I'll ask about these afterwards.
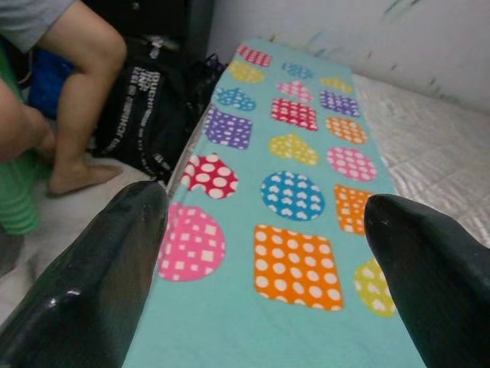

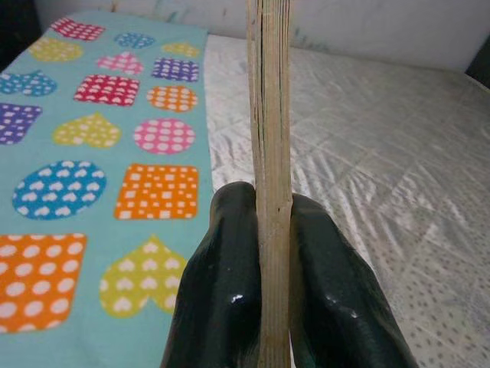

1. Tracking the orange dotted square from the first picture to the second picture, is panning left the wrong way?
no
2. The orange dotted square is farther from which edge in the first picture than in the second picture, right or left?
left
